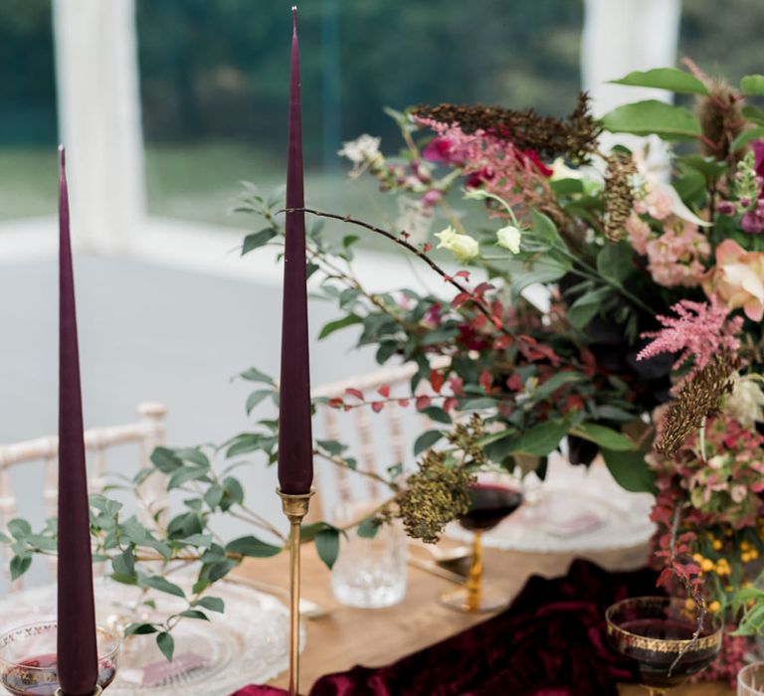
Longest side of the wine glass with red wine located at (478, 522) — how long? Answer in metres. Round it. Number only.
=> 0.1
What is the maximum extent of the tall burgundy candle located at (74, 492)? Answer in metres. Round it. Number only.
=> 0.3
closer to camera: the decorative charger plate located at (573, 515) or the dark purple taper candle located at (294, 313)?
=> dark purple taper candle
